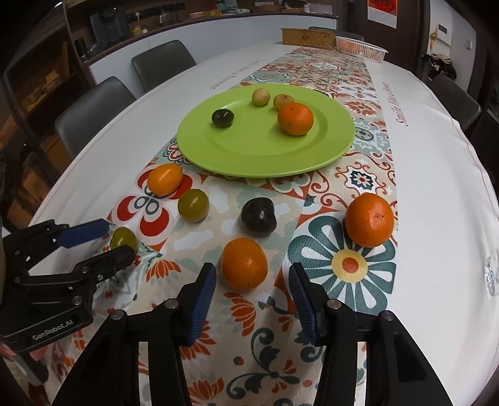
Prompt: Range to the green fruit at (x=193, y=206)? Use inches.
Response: 5.7in

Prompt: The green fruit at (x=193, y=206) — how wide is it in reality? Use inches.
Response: 1.0in

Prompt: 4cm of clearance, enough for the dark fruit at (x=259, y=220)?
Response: yes

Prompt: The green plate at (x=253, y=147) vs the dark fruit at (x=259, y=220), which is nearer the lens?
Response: the dark fruit

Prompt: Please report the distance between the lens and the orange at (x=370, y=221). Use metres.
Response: 0.113m

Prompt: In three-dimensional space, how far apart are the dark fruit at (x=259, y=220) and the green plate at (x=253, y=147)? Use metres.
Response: 0.100m

